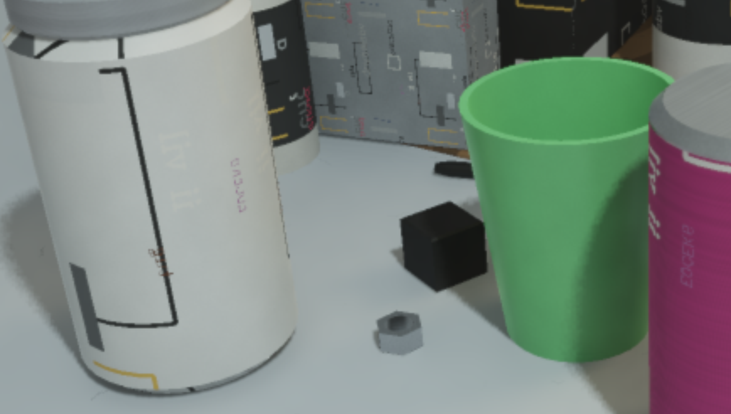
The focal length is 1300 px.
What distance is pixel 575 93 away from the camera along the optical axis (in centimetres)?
47.9

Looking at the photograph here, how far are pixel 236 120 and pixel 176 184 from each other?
0.029 meters

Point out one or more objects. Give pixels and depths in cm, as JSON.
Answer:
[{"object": "cup", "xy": [566, 199], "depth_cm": 42.2}, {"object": "jar", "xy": [152, 155], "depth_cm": 42.5}]

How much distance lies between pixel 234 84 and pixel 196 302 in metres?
0.077

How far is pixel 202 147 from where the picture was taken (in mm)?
430

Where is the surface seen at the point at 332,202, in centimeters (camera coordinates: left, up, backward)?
(1.5, 0.2, -59.7)

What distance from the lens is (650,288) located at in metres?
0.380

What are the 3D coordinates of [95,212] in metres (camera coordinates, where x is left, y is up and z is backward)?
(0.089, -0.002, -0.437)

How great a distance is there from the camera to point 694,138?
0.339 m

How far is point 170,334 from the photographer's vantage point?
1.492 feet

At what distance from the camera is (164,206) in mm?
433

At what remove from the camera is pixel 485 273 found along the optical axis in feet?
1.723

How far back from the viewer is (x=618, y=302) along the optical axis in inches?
17.67
